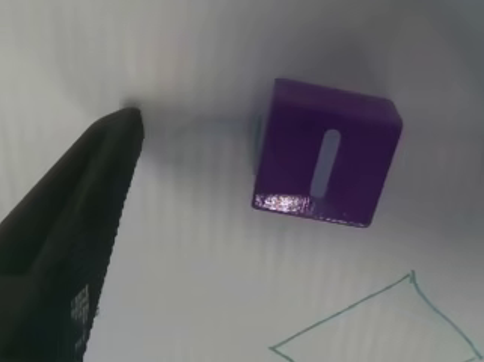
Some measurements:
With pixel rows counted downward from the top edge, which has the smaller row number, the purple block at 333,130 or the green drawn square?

the purple block

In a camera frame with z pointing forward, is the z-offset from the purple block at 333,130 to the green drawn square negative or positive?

positive

